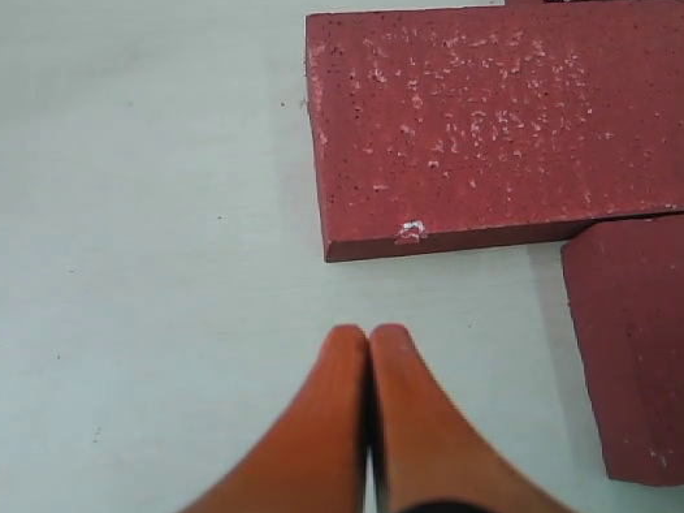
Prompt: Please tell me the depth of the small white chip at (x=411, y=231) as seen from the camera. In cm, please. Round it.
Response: It's roughly 30 cm from the lens.

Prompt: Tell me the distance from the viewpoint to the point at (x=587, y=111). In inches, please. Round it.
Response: 12 in, roughly.

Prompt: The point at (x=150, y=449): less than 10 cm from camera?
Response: nope

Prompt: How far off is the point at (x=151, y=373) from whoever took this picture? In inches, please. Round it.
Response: Roughly 13 in from the viewpoint.

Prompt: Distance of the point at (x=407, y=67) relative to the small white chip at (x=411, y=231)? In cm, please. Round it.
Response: That's roughly 8 cm.

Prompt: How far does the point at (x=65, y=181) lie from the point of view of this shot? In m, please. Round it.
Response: About 0.34 m from the camera.

